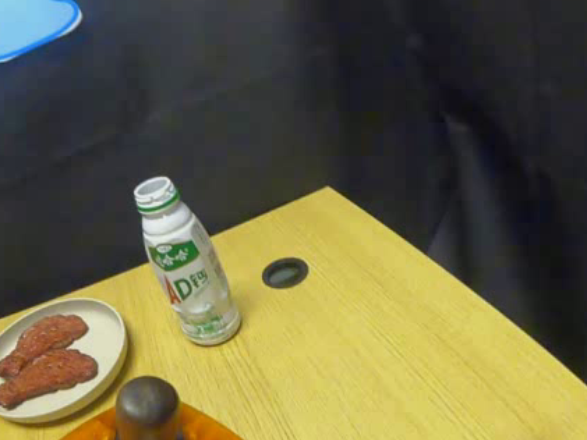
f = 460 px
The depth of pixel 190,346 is 46 centimetres.
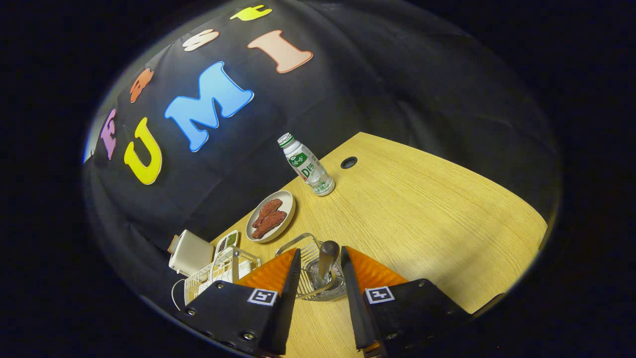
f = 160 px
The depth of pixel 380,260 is 21 centimetres.
